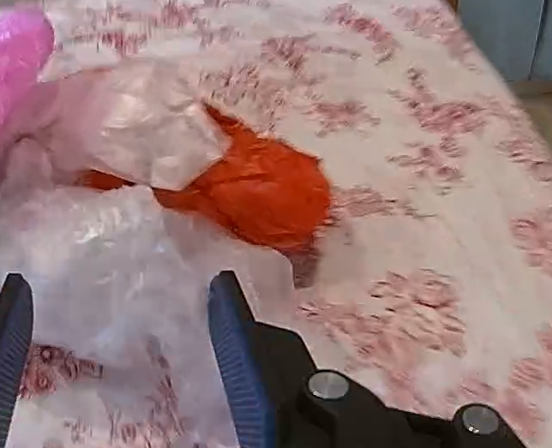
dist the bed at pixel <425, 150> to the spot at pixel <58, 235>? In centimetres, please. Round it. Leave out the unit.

17

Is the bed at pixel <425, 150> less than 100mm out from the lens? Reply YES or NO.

NO

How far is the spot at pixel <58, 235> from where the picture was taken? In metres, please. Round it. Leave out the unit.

0.15

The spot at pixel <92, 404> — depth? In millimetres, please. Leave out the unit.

168

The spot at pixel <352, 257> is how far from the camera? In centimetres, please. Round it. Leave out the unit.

21

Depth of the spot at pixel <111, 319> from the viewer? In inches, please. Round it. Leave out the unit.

6

